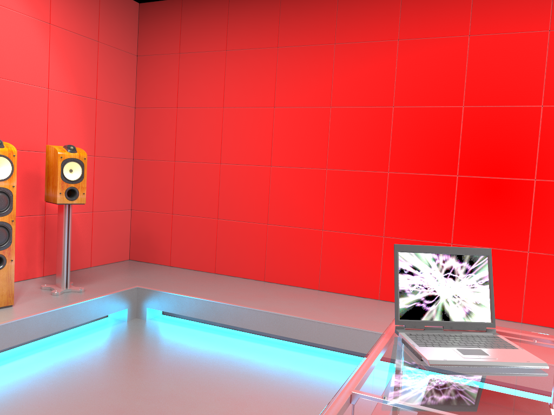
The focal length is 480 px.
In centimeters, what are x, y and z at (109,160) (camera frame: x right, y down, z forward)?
(-155, -43, 443)

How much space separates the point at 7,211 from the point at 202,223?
1753mm

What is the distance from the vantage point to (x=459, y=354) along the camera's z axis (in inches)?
52.8

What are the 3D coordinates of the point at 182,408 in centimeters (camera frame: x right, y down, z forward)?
(-47, 100, 238)

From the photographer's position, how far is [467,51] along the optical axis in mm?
3422

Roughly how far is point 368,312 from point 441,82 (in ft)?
5.74

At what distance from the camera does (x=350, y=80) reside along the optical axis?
378 centimetres

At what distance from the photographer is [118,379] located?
266cm

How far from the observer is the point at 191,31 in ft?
14.4

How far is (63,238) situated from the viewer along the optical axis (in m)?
3.42

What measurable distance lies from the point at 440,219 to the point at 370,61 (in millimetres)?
1325

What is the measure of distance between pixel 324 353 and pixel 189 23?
3.12m

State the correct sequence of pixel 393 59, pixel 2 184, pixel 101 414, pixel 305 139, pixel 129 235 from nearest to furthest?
pixel 101 414 → pixel 2 184 → pixel 393 59 → pixel 305 139 → pixel 129 235

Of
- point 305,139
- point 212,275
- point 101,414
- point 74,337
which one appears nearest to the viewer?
point 101,414

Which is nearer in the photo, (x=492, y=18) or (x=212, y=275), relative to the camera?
(x=492, y=18)

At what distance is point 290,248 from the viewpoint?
13.3 ft

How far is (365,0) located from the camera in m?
3.71

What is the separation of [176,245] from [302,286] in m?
1.31

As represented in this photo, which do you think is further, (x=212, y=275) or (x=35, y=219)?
(x=212, y=275)

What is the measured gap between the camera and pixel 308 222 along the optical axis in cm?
398

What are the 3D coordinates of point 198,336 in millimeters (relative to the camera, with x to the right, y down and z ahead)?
(-561, 920, 3420)

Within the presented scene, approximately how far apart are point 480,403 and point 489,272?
2.01 feet

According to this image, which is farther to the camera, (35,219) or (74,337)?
(35,219)
